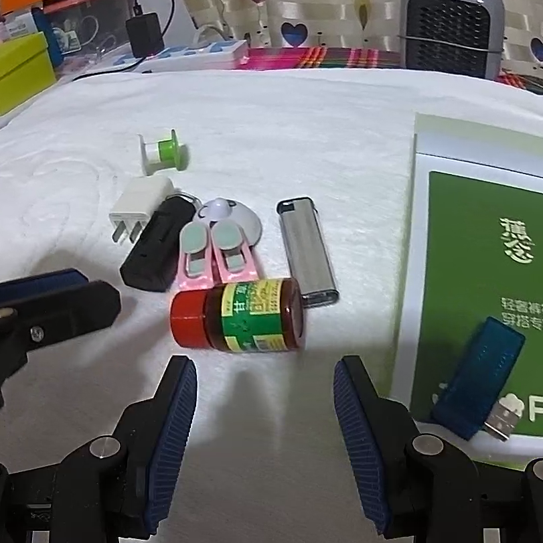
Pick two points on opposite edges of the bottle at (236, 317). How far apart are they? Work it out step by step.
True span ≈ 2.9 cm
Edges: (234, 283), (238, 351)
Span in pixels = √((238 - 234)² + (351 - 283)²) = 68 px
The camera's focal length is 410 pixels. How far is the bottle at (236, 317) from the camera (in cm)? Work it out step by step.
Distance from the camera = focal length × true span / span in pixels = 410 × 2.9 / 68 = 17.5 cm
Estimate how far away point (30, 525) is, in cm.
6.0
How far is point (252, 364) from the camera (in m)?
0.185
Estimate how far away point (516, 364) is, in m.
0.161
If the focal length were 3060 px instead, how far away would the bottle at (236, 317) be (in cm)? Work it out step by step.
Distance from the camera = focal length × true span / span in pixels = 3060 × 2.9 / 68 = 130.5 cm
